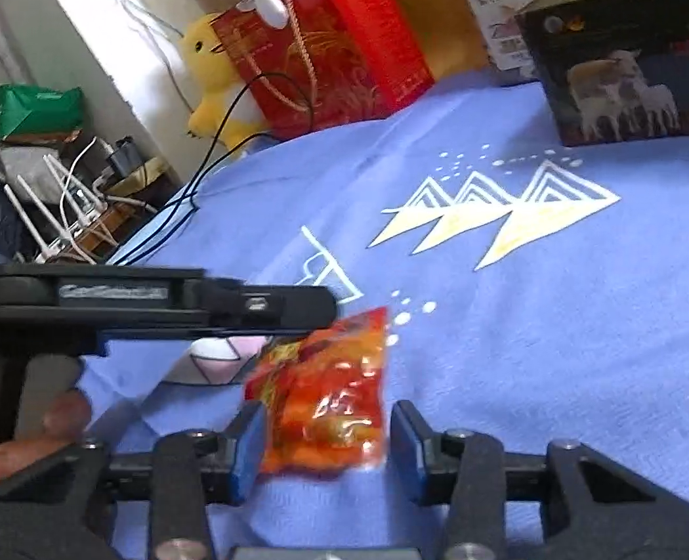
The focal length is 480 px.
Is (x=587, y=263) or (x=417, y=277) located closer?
(x=587, y=263)

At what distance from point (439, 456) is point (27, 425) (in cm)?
16.3

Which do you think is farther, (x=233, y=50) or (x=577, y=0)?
(x=233, y=50)

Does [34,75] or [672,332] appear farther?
[34,75]

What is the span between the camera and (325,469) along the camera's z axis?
6.18 inches

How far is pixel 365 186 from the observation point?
0.334 metres

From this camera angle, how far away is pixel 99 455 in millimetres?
79

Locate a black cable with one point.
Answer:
(219, 133)

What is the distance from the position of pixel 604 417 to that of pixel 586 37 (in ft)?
0.628

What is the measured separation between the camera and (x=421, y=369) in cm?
18.1

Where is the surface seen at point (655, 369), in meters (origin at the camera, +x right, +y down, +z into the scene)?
(0.094, 0.026, 0.123)

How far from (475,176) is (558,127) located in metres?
0.059

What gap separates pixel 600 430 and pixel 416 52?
0.502 metres

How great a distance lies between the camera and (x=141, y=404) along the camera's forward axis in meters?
0.263

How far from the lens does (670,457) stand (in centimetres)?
10.2

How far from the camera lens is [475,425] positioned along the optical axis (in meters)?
0.148

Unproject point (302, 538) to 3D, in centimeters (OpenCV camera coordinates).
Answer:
(-1.3, 8.3, 14.1)

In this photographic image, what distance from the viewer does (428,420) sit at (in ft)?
0.525
